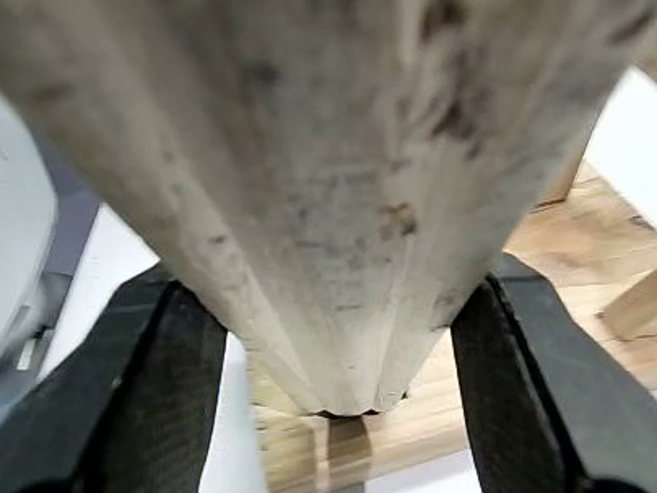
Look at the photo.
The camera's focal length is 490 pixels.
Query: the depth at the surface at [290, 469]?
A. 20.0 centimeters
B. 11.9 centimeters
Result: A
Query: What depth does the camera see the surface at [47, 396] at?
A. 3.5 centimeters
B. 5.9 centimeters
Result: B
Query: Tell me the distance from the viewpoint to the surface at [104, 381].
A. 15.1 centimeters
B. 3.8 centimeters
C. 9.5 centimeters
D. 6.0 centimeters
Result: D
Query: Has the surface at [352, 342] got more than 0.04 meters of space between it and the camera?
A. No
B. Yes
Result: B
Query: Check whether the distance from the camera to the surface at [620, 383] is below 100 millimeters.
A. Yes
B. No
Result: A
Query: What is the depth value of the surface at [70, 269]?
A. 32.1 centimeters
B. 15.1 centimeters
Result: A
